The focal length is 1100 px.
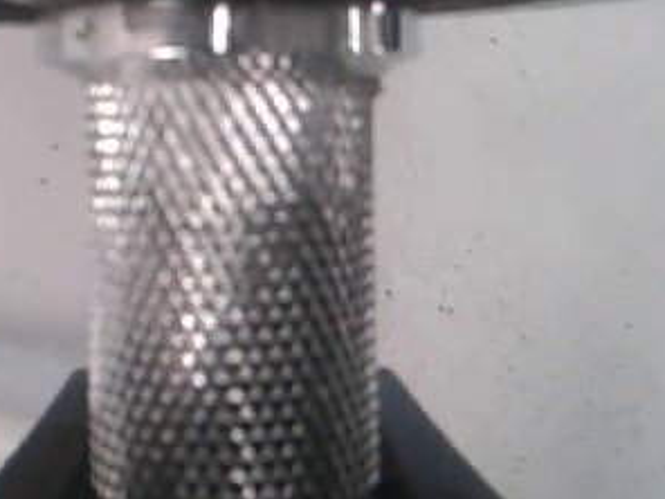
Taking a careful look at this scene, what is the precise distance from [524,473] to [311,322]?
124mm

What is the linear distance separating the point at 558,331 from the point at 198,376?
0.14m

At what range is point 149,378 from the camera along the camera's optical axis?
8.6 centimetres

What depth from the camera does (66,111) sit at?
199mm

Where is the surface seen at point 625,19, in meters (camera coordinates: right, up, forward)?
(0.063, 0.050, 0.244)

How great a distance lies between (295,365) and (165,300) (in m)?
0.01

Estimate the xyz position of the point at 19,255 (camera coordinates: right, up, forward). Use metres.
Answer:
(-0.054, -0.001, 0.187)

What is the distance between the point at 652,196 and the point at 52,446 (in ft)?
0.54

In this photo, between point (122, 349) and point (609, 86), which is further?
point (609, 86)

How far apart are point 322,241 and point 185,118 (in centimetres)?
1.4

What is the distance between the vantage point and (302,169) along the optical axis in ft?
0.27

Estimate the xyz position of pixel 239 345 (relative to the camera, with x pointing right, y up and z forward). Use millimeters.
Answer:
(-7, -7, 84)

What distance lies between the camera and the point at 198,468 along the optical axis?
86 millimetres

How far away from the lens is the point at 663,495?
0.678 ft

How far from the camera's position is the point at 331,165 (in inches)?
3.31

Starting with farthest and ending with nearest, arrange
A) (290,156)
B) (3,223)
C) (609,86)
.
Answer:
(609,86) → (3,223) → (290,156)

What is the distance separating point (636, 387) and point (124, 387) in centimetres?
14.5

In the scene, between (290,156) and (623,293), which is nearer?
(290,156)

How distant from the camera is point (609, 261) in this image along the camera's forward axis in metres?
0.22

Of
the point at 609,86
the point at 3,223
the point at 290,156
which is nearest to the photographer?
the point at 290,156

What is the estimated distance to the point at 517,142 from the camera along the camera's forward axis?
0.23 meters

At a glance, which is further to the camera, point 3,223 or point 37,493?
point 3,223

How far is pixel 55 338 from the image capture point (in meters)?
0.18
